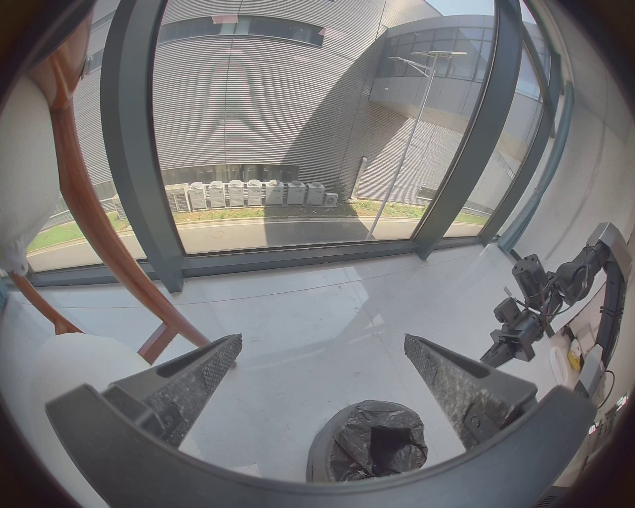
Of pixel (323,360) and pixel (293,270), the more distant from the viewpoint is pixel (293,270).
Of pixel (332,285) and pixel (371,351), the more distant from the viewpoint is pixel (332,285).
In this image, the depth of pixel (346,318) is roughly 69.9 cm.
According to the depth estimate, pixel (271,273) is 79.6 cm from the camera.
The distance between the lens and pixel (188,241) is 64.4 cm.
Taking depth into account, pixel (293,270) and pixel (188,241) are 50.8 cm apart.
